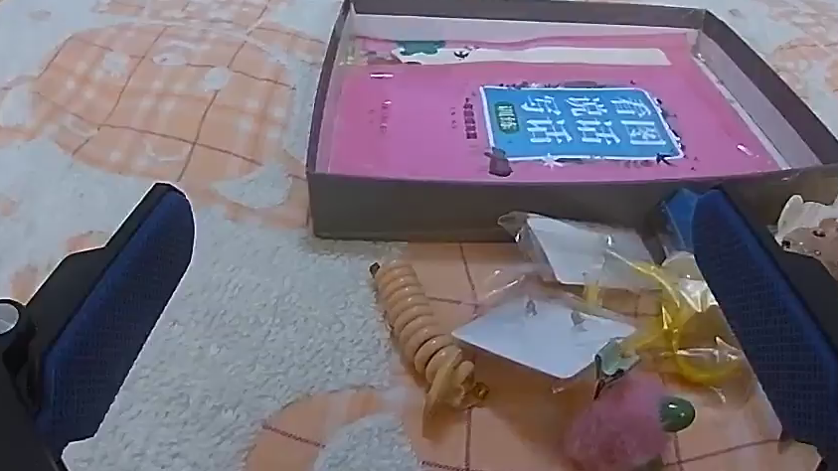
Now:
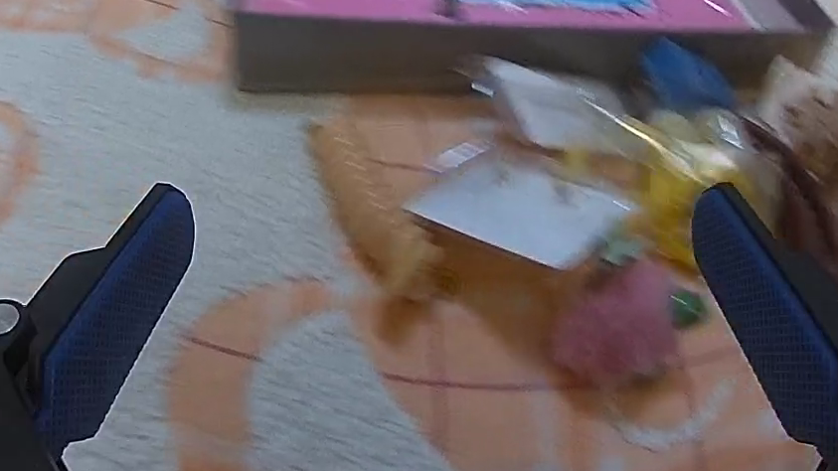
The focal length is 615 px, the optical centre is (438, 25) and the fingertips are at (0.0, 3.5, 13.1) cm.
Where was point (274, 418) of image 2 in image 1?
out of view
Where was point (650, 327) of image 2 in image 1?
[649, 428]
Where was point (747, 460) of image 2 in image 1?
out of view
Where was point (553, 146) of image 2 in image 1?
[574, 284]
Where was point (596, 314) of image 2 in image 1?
[601, 417]
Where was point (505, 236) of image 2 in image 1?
[528, 355]
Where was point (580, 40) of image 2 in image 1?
[611, 192]
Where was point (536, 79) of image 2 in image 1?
[566, 229]
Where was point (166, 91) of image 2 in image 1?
[252, 234]
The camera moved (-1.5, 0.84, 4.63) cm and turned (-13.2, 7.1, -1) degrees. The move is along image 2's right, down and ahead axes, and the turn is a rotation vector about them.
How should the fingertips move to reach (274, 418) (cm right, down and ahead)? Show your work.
Match in image 1: out of view, so can't triangulate
Depth by eye ≈ 13.5 cm
Right of the camera ≈ -4.4 cm
Down from the camera ≈ 10.5 cm
From the fingertips = (right, down, depth) − fingertips = (-4.4, 10.5, 13.5) − (0.0, 3.5, 13.1) = (-4.4, 7.0, 0.4) cm
Would the fingertips close on that exact spot? no
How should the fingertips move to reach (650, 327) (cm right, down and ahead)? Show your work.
Match in image 1: (649, 428)
Lens distortion: too large to triangulate
Depth by eye ≈ 14.1 cm
Right of the camera ≈ 5.6 cm
Down from the camera ≈ 8.0 cm
From the fingertips = (right, down, depth) − fingertips = (5.6, 8.0, 14.1) − (0.0, 3.5, 13.1) = (5.6, 4.5, 1.0) cm
Would the fingertips close on that exact spot? no
